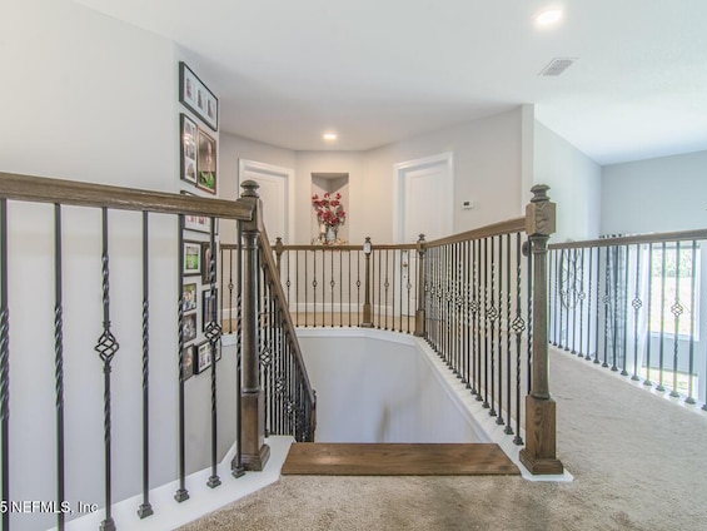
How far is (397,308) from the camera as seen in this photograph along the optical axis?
488cm

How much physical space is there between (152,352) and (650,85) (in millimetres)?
4553

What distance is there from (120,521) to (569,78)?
394 centimetres

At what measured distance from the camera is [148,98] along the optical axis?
2404 mm

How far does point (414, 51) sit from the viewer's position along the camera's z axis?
261cm

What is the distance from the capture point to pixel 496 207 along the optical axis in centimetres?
385

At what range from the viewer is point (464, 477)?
121cm

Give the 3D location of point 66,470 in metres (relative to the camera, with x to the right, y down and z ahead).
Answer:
(-1.56, 1.12, 1.96)

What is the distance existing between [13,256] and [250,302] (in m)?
1.49

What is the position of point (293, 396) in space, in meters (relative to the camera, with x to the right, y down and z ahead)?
(-0.40, 0.88, 2.39)

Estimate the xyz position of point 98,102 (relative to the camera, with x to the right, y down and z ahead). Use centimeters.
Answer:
(-156, -100, 220)

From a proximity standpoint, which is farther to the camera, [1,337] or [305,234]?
[305,234]

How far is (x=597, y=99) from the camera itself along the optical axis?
3.40m

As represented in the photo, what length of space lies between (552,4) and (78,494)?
3.93m

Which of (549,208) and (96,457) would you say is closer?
(549,208)

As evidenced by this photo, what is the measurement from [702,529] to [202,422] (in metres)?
3.03

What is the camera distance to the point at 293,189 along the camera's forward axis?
512 centimetres

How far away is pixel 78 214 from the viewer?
2.05 metres

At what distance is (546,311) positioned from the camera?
127cm

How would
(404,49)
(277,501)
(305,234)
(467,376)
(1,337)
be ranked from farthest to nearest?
(305,234), (404,49), (467,376), (277,501), (1,337)

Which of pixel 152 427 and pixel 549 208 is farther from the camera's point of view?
pixel 152 427

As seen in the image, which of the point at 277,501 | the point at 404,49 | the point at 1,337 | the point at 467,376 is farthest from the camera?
the point at 404,49

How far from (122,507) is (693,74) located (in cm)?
455
